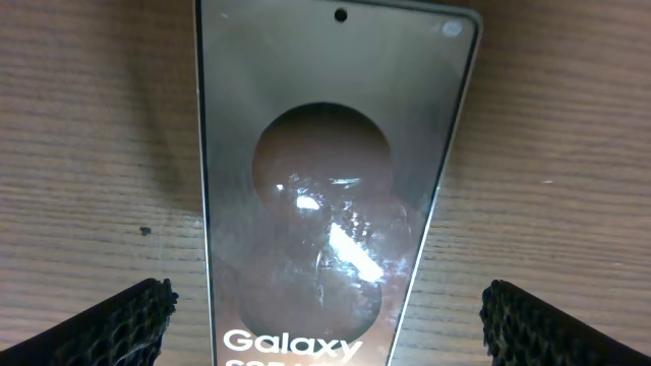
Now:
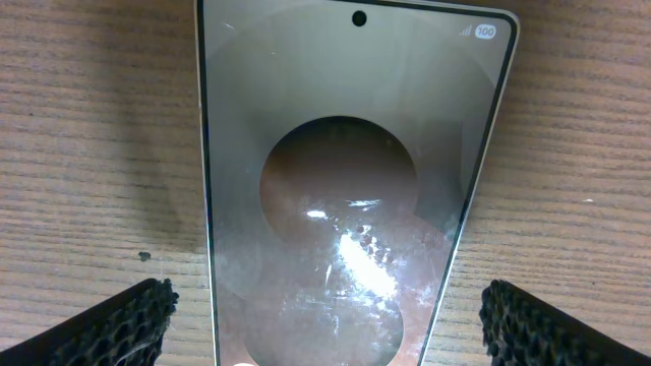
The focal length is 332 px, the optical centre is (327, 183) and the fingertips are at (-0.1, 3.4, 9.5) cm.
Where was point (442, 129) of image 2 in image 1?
[416, 116]
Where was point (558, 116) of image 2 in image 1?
[520, 105]
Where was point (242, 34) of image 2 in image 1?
[238, 27]
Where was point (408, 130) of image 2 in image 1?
[385, 117]
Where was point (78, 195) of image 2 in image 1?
[85, 174]
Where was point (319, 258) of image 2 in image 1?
[306, 231]
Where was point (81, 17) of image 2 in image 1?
[89, 10]
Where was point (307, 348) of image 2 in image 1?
[295, 315]
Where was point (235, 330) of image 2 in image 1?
[229, 299]
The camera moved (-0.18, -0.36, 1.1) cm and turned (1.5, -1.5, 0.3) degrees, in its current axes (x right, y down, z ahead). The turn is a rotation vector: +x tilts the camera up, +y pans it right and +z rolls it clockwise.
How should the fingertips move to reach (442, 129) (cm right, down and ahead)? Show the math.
Match in image 1: (416, 116)
Lens distortion: small, but the parallax is too slight for a reliable depth
Depth by eye ≈ 9.4 cm
Right of the camera = (x − centre x) × depth ÷ focal length = (442 − 327) × 9.4 ÷ 332 = 3.3 cm
Down from the camera = (y − centre y) × depth ÷ focal length = (129 − 183) × 9.4 ÷ 332 = -1.5 cm
From the fingertips = (right, down, depth) − fingertips = (3.3, -1.5, 9.4) − (-0.1, 3.4, 9.5) = (3.4, -4.9, -0.1) cm
Between the fingers? no
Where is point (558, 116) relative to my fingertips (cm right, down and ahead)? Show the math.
Match in image 1: (520, 105)
Lens distortion: small
With the camera's turn undone = (520, 105) rotated by (-1.5, 1.5, -0.3) degrees = (530, 112)
Shift in x = 530 − 558 = -28 px
Pixels from centre = 530 − 327 = 203 px
Depth = (focal length × move right − pixels from centre × move ahead) ÷ shift = (332 × (-0.18) − 203 × 1.1) ÷ (-28) = (-59.76 − 223.3) ÷ (-28) = -283.06 ÷ (-28) = 10.1 cm
Right of the camera = (x − centre x) × depth ÷ focal length = (558 − 327) × 10.1 ÷ 332 = 7.0 cm
Down from the camera = (y − centre y) × depth ÷ focal length = (116 − 183) × 10.1 ÷ 332 = -2.0 cm
From the fingertips = (right, down, depth) − fingertips = (7.0, -2.0, 10.1) − (-0.1, 3.4, 9.5) = (7.1, -5.4, 0.6) cm
Between the fingers? no
